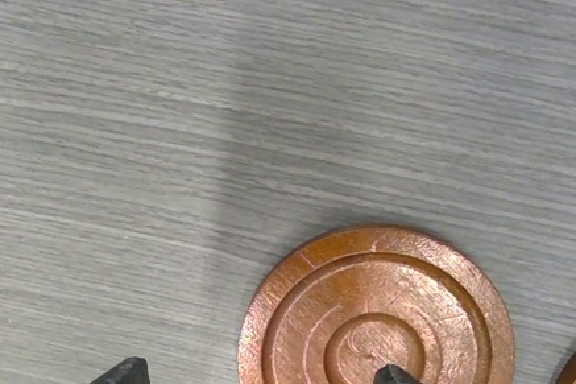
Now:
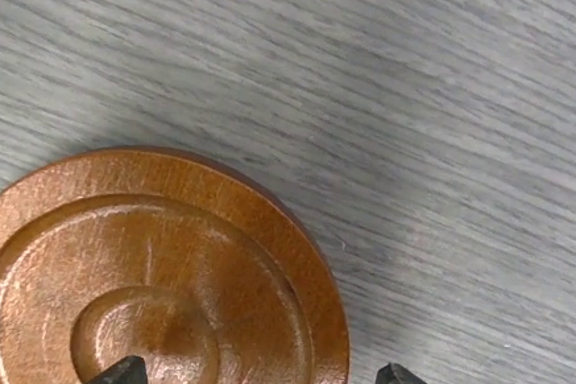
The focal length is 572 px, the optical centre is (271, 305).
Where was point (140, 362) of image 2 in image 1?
on the gripper
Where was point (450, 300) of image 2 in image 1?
[76, 212]
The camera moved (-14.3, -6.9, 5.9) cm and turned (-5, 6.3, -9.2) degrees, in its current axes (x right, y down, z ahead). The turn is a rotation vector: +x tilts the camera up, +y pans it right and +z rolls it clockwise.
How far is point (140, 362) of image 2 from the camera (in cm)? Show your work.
In image 1: it moves with the camera, so can't triangulate
Estimated depth ≈ 14.2 cm
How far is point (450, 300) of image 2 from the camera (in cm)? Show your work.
In image 1: (76, 212)
Lens distortion: small
Corrected for the turn = (76, 212) rotated by (5, -6.3, 9.2) degrees = (21, 117)
Shift in x = 21 − 450 = -429 px
Pixels from centre = 21 − 271 = -250 px
Depth = (focal length × move right − pixels from centre × move ahead) / shift = (572 × (-14.3) − (-250) × 5.9) / (-429) = (-8179.6 − (-1475)) / (-429) = -6704.6 / (-429) = 15.6 cm
